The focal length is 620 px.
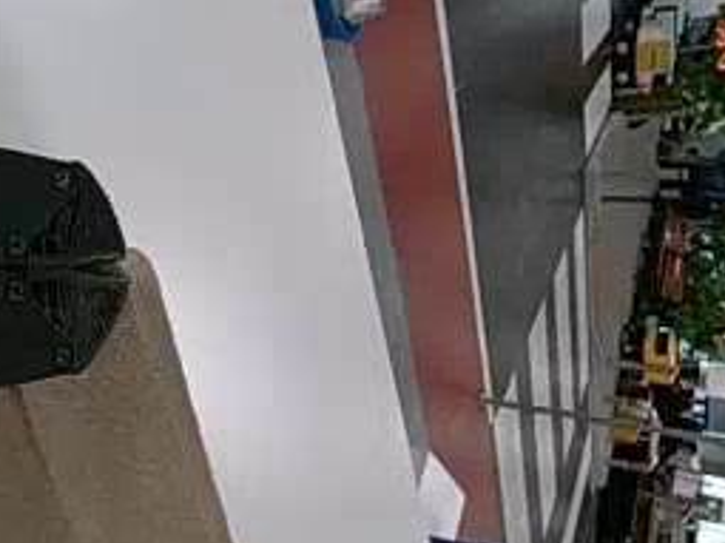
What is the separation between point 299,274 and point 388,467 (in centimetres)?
28.8

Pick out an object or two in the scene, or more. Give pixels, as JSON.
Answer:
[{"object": "towel", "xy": [140, 470]}]

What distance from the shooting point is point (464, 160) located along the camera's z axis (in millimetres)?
3310

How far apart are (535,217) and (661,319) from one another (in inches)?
255.42

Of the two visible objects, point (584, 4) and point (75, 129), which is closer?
point (75, 129)

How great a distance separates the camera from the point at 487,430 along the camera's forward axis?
393.1 centimetres

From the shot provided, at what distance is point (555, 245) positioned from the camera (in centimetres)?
547.2

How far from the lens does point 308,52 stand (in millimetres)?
515

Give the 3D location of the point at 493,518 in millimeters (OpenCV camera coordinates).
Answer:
(871, 1661, 4184)

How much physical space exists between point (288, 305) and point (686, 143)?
10666mm

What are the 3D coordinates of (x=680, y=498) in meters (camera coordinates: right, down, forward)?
(4.539, 3.255, 9.015)

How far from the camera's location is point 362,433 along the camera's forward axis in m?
0.644

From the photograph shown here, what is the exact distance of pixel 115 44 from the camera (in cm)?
36.0

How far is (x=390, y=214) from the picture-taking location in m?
2.526

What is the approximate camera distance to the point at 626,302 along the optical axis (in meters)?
10.102

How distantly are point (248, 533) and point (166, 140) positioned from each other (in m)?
0.316

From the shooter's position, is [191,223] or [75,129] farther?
[191,223]

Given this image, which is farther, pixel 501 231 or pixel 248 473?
pixel 501 231
